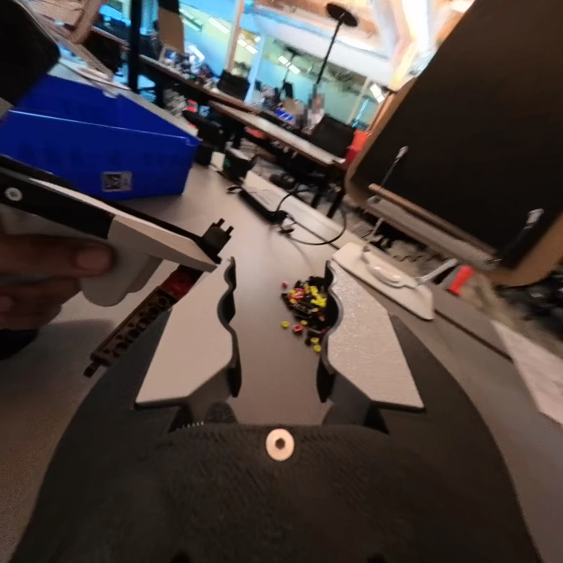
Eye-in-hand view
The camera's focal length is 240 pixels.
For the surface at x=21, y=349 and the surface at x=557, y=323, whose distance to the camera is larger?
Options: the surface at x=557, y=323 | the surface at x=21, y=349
the surface at x=557, y=323

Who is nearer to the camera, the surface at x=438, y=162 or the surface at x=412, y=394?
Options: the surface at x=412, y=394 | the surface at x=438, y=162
the surface at x=412, y=394

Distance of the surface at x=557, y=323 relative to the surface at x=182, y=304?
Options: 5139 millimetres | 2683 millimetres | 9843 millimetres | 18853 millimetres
5139 millimetres

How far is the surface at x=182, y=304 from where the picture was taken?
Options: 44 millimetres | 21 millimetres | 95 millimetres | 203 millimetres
95 millimetres

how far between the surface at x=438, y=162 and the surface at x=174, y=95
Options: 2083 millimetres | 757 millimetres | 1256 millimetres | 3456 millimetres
3456 millimetres

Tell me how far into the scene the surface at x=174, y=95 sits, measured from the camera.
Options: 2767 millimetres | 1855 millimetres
2767 millimetres

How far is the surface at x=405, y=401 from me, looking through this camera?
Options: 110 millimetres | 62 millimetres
62 millimetres

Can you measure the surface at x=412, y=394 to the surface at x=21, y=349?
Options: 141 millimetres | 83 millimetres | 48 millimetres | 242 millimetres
242 millimetres

